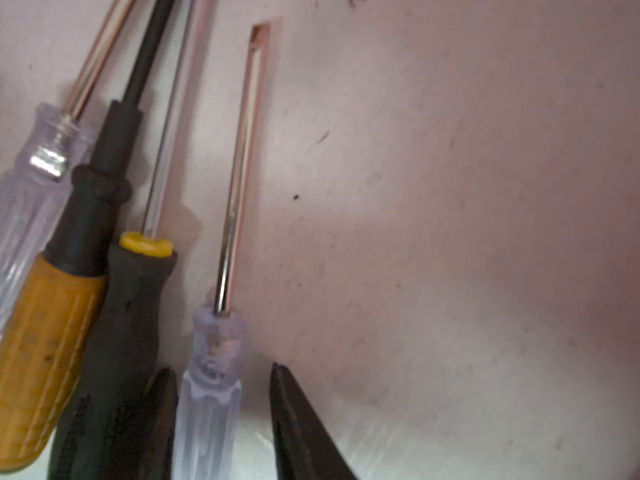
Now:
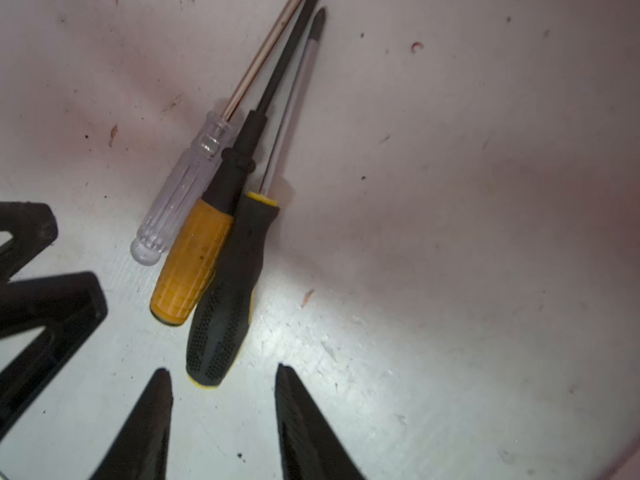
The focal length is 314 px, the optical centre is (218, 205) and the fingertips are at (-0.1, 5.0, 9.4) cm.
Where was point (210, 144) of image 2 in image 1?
[49, 161]
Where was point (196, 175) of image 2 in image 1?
[31, 215]
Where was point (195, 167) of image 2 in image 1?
[25, 202]
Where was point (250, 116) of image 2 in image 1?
[114, 111]
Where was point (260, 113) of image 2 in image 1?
[130, 105]
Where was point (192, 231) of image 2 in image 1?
[28, 316]
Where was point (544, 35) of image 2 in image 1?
out of view
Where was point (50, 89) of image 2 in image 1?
out of view
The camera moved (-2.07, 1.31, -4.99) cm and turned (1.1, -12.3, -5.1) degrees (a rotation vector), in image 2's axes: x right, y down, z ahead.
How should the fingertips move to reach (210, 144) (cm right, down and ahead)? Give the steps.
Match in image 1: (49, 161)
Lens distortion: small
Without the rotation = (49, 161) rotated by (-1.1, 12.3, 5.1) degrees = (132, 160)
Parallax in x = 132 - 210 = -78 px
Pixels from centre = 132 - 218 = -86 px
Depth = (focal length * move right - pixels from centre * move ahead) / parallax = (314 * (-2.07) - (-86) * (-4.99)) / (-78) = (-649.98 - 429.14) / (-78) = -1079.12 / (-78) = 13.8 cm
Right of the camera: about -0.3 cm
Down from the camera: about -2.5 cm
From the fingertips = (right, down, depth) - fingertips = (-0.3, -2.5, 13.8) - (-0.1, 5.0, 9.4) = (-0.2, -7.5, 4.4) cm
Would the fingertips close on that exact spot? no
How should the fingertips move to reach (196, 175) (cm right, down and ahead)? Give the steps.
Match in image 1: (31, 215)
Lens distortion: small
Without the rotation = (31, 215) rotated by (-1.1, 12.3, 5.1) degrees = (113, 208)
Parallax in x = 113 - 196 = -83 px
Pixels from centre = 113 - 218 = -105 px
Depth = (focal length * move right - pixels from centre * move ahead) / parallax = (314 * (-2.07) - (-105) * (-4.99)) / (-83) = (-649.98 - 523.95) / (-83) = -1173.93 / (-83) = 14.1 cm
Right of the camera = (x - centre x) * depth / focal length = (196 - 218) * 14.1 / 314 = -1.0 cm
Down from the camera = (y - centre y) * depth / focal length = (175 - 205) * 14.1 / 314 = -1.3 cm
From the fingertips = (right, down, depth) - fingertips = (-1.0, -1.3, 14.1) - (-0.1, 5.0, 9.4) = (-0.9, -6.3, 4.7) cm
Would the fingertips close on that exact spot? no
